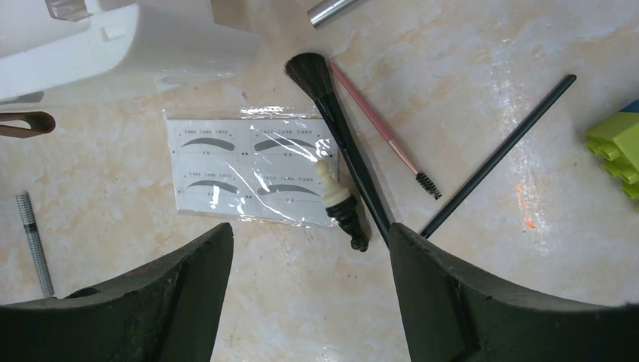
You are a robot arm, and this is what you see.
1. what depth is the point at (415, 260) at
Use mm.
109 mm
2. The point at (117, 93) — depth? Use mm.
165 mm
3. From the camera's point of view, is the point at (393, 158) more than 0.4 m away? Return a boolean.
False
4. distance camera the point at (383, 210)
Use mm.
231 mm
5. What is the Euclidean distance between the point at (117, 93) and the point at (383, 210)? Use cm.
17 cm
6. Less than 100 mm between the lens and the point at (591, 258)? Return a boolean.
False
